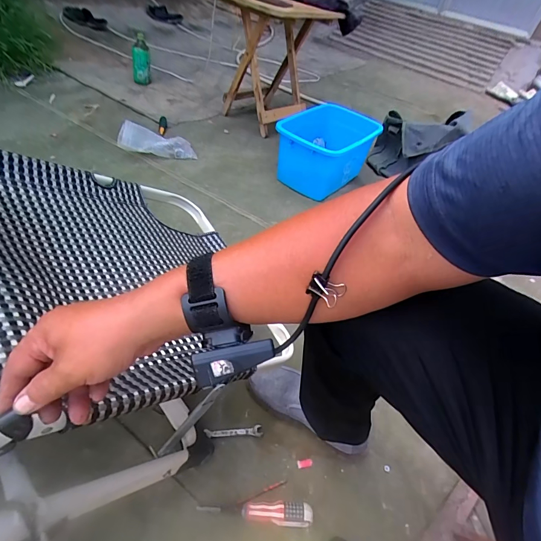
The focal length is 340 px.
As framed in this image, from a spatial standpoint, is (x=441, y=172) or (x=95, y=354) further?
(x=95, y=354)

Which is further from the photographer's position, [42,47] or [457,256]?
[42,47]

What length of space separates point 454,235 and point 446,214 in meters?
0.015

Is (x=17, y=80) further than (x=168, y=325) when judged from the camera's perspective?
Yes

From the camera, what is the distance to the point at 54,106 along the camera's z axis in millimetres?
1433

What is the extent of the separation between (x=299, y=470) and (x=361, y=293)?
51.3 cm

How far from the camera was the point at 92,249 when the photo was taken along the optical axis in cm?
58.7

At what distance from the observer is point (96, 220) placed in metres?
0.641

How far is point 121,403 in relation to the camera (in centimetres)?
38.5

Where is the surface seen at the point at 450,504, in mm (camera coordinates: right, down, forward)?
(325, 422, 622)

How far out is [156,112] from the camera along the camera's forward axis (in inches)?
61.40

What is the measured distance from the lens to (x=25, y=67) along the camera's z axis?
1.537 m

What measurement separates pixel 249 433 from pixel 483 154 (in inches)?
24.39

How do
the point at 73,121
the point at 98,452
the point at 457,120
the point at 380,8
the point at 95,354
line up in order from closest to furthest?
the point at 95,354 < the point at 98,452 < the point at 457,120 < the point at 73,121 < the point at 380,8

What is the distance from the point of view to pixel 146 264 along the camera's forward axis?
63.1cm

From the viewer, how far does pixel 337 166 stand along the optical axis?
118.8 cm

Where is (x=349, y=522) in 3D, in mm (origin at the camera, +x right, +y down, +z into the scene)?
(139, 440, 601)

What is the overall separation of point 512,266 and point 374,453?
578 mm

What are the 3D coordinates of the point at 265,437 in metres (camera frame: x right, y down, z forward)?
(-0.009, 0.321, 0.663)

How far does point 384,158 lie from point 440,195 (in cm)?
129.5

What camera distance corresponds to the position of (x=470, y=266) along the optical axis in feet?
0.764

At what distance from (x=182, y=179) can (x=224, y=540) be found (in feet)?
3.395

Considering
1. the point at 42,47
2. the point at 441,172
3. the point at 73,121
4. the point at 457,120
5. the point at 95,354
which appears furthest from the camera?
the point at 42,47
